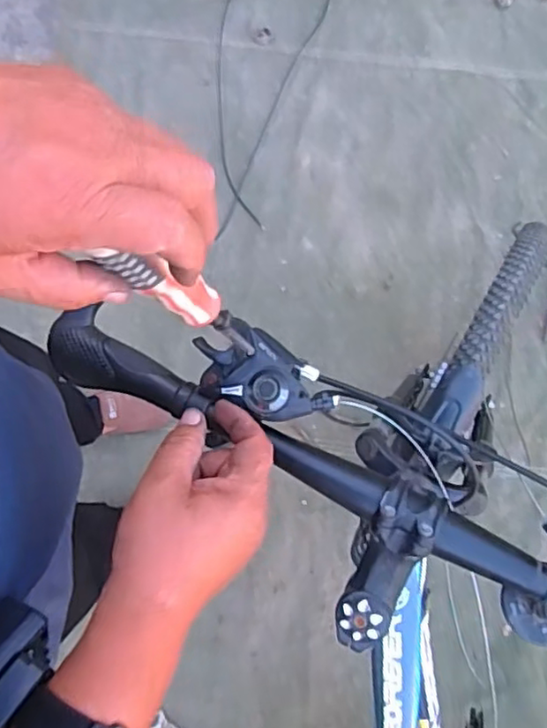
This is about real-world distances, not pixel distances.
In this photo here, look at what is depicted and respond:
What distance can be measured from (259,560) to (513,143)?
3.252ft

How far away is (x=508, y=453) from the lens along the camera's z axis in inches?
46.26

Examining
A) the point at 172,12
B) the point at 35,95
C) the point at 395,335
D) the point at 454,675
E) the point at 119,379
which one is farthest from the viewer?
the point at 172,12

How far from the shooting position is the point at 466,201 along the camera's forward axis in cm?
130.1

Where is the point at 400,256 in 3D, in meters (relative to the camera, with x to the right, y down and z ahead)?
(0.263, -0.225, 1.296)

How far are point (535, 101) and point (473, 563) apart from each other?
1230 millimetres

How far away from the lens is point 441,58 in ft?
4.432

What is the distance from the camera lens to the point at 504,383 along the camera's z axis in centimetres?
125.0

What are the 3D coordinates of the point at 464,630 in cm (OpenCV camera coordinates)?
(35.3, 49.2, 117.3)

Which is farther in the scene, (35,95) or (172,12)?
(172,12)

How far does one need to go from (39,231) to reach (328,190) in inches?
45.04

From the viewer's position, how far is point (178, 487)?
357 mm

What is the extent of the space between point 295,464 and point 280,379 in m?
0.058

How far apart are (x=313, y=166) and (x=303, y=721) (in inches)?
41.89

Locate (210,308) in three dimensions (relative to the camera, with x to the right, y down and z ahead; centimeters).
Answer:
(-3.5, -3.2, 35.4)

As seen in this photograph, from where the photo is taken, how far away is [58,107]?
244 mm

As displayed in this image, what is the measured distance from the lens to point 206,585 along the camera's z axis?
0.352 m

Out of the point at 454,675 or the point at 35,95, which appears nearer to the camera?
the point at 35,95

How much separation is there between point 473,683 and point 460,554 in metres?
0.865

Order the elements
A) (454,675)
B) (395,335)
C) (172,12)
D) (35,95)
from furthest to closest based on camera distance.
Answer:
(172,12), (395,335), (454,675), (35,95)

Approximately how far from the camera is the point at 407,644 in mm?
548

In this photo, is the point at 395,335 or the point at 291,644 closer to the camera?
the point at 291,644

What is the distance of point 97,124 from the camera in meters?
0.246
